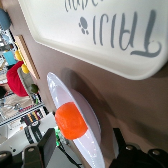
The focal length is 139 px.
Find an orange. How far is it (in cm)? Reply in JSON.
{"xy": [70, 120], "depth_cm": 23.2}
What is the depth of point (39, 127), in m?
0.768
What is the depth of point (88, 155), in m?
0.299
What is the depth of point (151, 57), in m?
0.095
